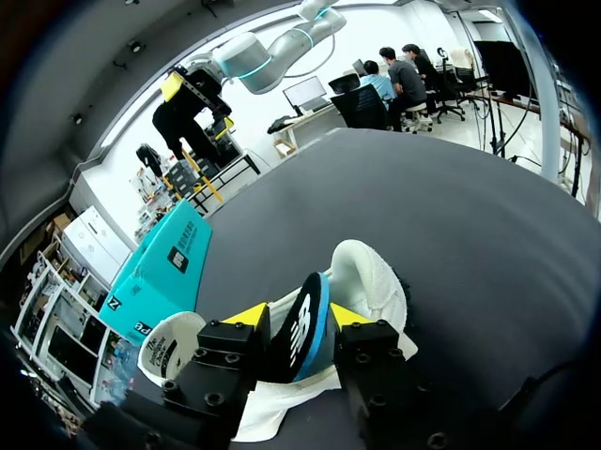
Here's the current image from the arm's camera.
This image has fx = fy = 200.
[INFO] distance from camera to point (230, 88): 231 cm
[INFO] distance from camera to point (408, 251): 22 cm
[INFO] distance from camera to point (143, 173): 252 cm
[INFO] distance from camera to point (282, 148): 260 cm
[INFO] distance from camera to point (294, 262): 32 cm
